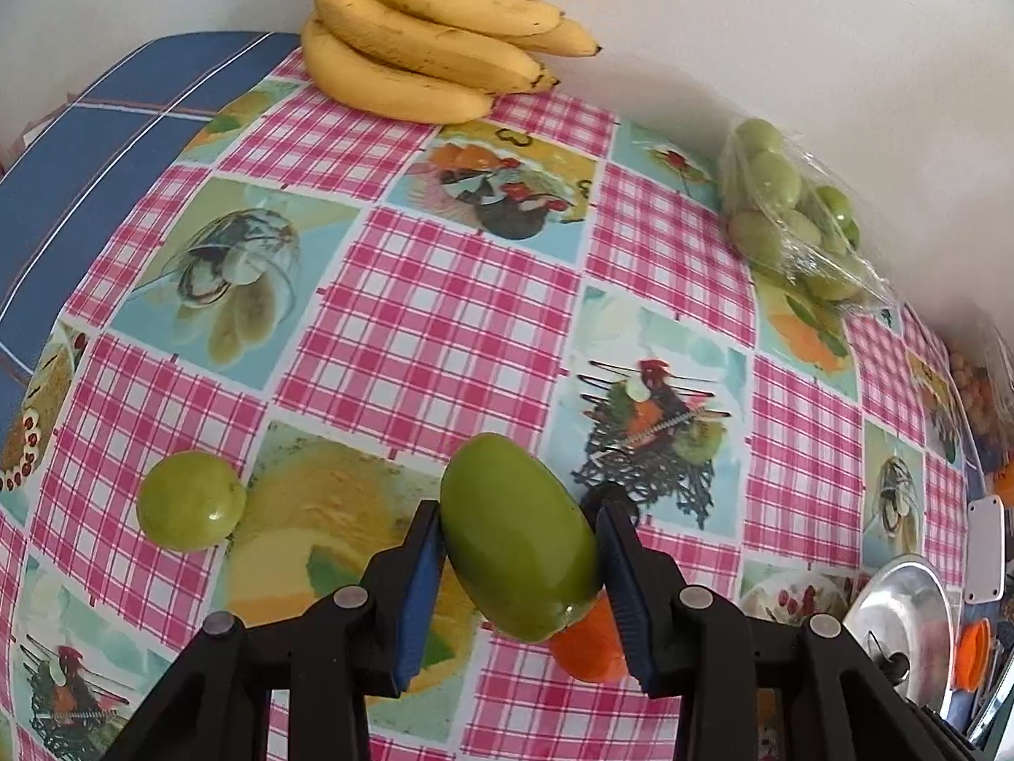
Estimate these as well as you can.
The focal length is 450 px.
A grasp on the green mango at x=521, y=544 requires a jaw opening of about three centimetres.
Straight-line distance, the small green fruit at x=189, y=505 to the green mango at x=521, y=544: thirteen centimetres.
Of the green mango at x=521, y=544 and the small green fruit at x=189, y=505, nearest the camera position is the green mango.
